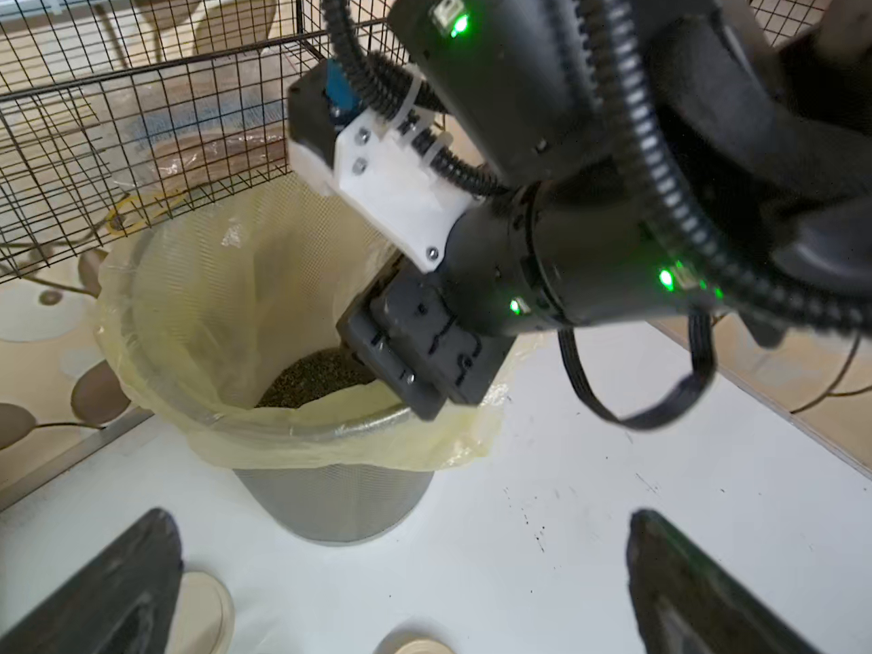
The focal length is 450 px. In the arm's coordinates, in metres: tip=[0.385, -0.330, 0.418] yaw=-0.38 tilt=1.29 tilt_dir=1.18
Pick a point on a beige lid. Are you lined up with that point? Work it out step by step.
Beige lid: at (200, 638)
Going straight down, the gripper lands: below the image
Error right in the image ≈ -0.157 m
Error up in the image ≈ 0.051 m
Image right, in the arm's axes = (cos(yaw), sin(yaw)) = (cos(-0.38), sin(-0.38)) = (0.929, -0.371)
Image up, in the arm's axes = (-sin(yaw), cos(yaw)) = (0.371, 0.929)
Move = error right × image right + error up × image up = -0.157 × (0.929, -0.371) + 0.051 × (0.371, 0.929) = (-0.127, 0.106) m
New position = tip + move = (0.385, -0.330) + (-0.127, 0.106) = (0.258, -0.224) m
Distance to move = √((-0.127)² + 0.106²) = 0.165 m
Lined up (within 0.02 m)? 0.165 ≥ 0.02, so no
